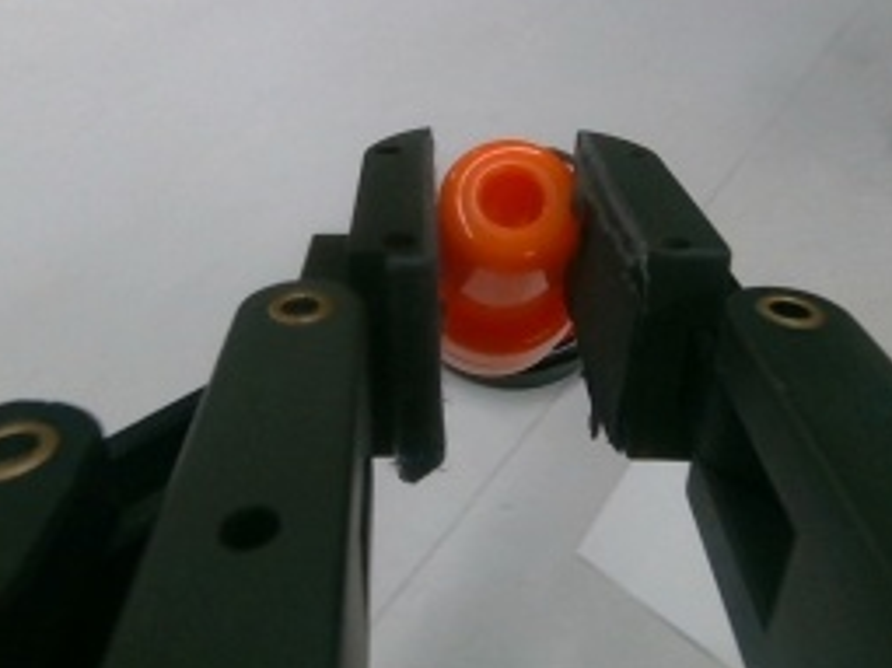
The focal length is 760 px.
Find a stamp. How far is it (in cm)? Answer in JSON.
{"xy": [508, 257], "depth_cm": 10.1}
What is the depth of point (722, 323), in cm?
7.7
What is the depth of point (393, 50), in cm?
32.0
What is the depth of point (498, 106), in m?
0.308
